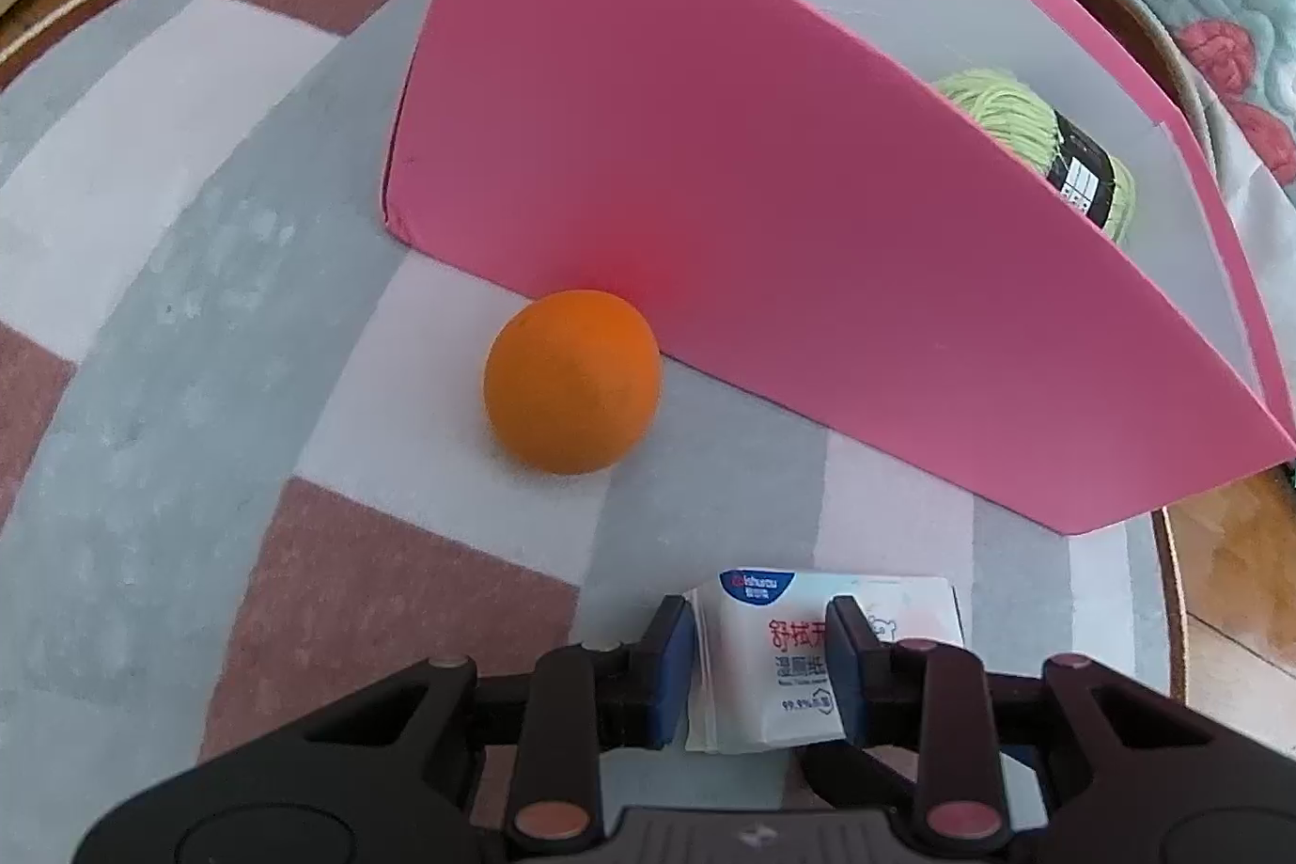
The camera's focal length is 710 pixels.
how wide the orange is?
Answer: 4.0 centimeters
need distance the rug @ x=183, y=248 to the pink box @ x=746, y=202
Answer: 14.0 centimeters
